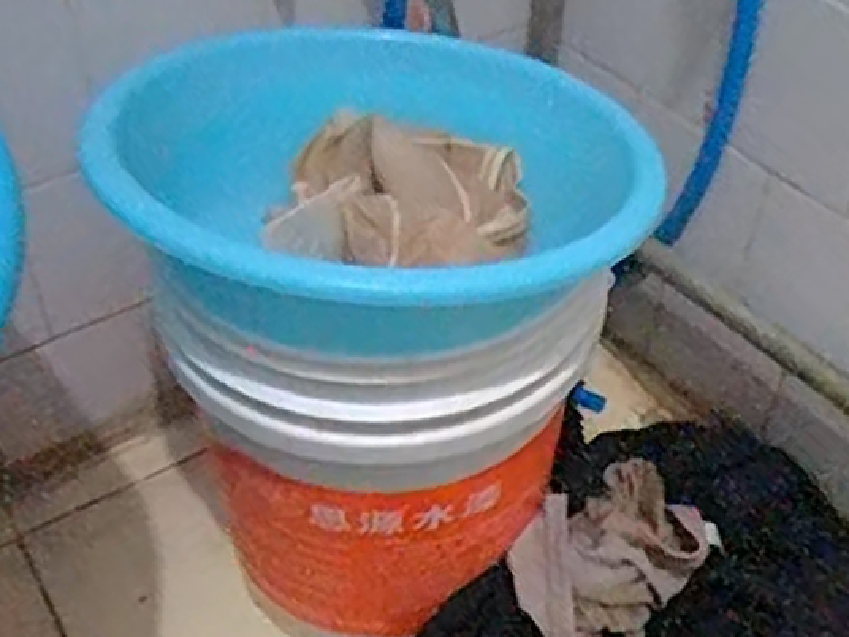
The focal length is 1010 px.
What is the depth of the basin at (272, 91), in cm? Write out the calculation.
Edge pixels: (77, 149), (664, 186)
True size ≈ 36.8 cm
Apparent size = √((664 − 77)² + (186 − 149)²) = 588 px
Depth = focal length × true size ÷ apparent size = 1010 × 36.8 ÷ 588 = 63.2 cm
